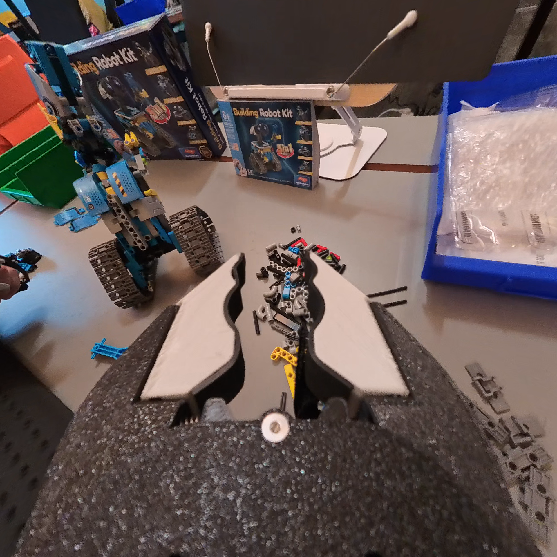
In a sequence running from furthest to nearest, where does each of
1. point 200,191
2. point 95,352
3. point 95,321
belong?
point 200,191 → point 95,321 → point 95,352

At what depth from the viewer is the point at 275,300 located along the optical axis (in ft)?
0.964

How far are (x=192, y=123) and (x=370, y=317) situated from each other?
56.2 cm

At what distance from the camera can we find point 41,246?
0.510 meters

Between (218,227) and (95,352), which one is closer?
(95,352)

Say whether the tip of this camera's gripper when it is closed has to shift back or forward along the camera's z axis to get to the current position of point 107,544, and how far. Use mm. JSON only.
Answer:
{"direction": "back", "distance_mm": 115}

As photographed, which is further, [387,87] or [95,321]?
[95,321]

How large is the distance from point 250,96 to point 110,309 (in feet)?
1.269

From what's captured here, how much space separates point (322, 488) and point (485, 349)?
25.6cm

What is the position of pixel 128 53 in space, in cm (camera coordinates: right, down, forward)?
(-25.6, -38.4, 39.9)

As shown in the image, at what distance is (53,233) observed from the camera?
0.531 metres

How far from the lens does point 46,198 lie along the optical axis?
1.840 ft

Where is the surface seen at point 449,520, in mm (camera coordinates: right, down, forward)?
(29, 41, 39)

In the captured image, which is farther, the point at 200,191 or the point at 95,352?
the point at 200,191

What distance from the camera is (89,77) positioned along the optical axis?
0.464 metres

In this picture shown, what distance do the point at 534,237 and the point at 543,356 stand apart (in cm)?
11.2

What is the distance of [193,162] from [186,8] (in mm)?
254

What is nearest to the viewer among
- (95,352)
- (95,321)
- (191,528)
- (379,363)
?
(191,528)

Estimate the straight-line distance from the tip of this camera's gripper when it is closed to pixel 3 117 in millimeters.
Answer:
938

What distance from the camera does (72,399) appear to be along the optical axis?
28.7 centimetres

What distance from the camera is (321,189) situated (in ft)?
1.319

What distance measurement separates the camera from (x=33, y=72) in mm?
224

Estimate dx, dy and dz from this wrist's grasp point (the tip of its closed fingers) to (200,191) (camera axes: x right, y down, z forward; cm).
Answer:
(-16.1, -16.7, 33.6)

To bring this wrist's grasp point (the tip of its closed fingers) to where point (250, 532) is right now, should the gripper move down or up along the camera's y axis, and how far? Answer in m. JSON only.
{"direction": "down", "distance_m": 0.057}

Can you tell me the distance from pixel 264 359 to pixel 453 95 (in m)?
0.442

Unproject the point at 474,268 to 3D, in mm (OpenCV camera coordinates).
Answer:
(176, -9, 210)

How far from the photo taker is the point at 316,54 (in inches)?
11.27
